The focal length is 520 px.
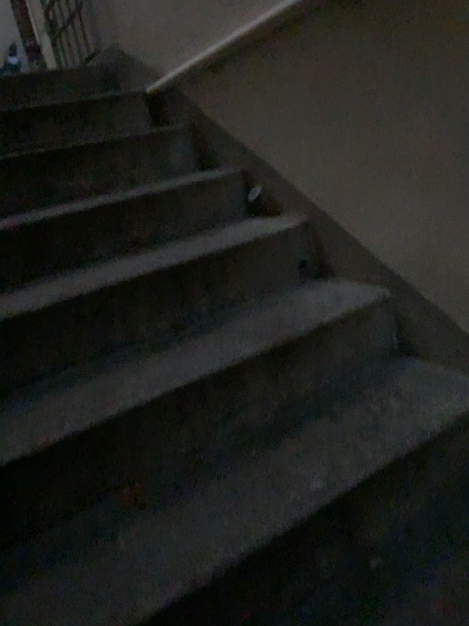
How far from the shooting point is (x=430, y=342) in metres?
1.35

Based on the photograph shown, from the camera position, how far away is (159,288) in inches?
56.1

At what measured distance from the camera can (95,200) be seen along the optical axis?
1.62 metres

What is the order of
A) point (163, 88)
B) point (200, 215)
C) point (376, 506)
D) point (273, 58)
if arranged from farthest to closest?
1. point (163, 88)
2. point (200, 215)
3. point (273, 58)
4. point (376, 506)

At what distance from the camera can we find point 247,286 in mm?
1566

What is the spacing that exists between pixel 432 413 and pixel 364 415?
0.15m

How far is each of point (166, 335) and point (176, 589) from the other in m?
0.66

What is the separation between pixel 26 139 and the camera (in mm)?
1941

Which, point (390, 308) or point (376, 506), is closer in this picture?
point (376, 506)

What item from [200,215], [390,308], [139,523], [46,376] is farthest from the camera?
[200,215]

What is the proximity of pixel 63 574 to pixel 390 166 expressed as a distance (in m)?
1.13

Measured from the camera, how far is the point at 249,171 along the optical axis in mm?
1846

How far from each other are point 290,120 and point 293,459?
3.29ft

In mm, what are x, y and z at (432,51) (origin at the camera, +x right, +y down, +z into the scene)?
(415, -531, 1091)

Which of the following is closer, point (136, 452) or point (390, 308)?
point (136, 452)

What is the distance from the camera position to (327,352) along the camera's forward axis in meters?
1.35

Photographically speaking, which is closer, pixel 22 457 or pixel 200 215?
pixel 22 457

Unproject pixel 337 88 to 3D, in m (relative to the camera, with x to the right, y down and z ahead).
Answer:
(0.27, -0.57, 1.36)

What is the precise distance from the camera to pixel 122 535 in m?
0.96

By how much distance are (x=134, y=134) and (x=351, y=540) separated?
1624mm

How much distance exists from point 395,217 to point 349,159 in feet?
0.71

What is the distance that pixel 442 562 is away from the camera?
1001mm

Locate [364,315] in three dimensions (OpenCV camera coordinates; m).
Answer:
(0.35, 0.02, 1.40)
